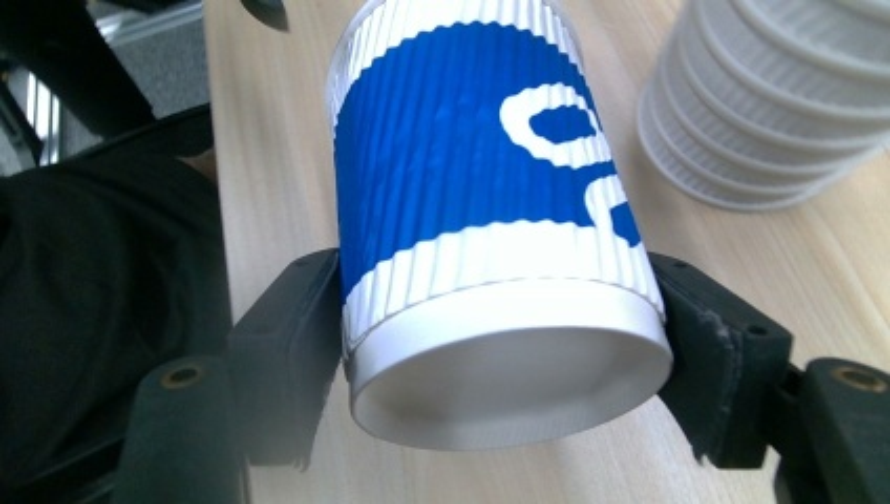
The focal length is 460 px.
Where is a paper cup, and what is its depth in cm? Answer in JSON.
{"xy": [509, 351], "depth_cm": 5.8}
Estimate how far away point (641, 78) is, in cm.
19.8
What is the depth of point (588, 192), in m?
0.066
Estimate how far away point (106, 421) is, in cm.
20.6
